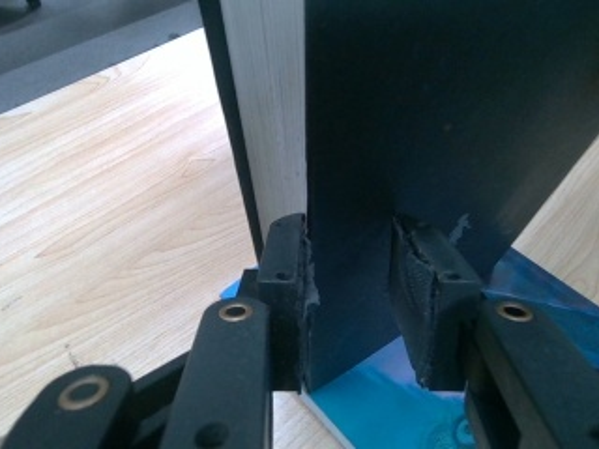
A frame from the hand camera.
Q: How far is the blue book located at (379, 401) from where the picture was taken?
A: 21.3 cm.
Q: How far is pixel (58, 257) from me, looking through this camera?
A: 30.7 cm.
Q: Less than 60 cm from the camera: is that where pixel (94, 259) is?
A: Yes.
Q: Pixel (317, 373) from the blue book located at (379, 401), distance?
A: 4.2 cm.
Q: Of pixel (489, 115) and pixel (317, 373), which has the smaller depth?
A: Pixel (489, 115).
